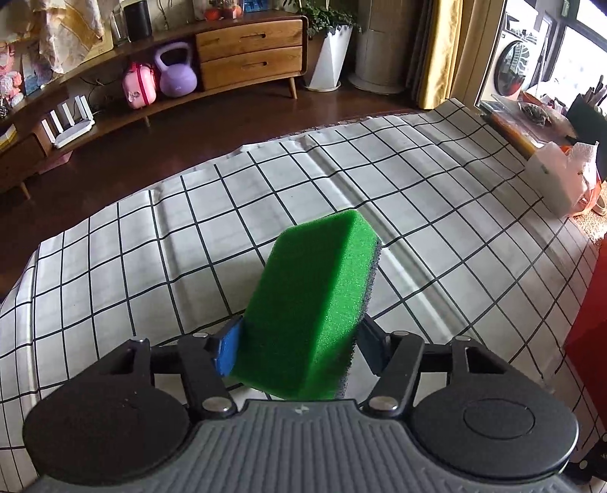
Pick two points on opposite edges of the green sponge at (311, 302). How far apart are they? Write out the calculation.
Real size ≈ 5.3 cm
Endpoints: (257, 286), (362, 317)
Size in pixels = √((362 − 257)² + (317 − 286)²) = 109 px
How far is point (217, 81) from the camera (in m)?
1.040
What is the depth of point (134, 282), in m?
0.193
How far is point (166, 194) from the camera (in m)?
0.245
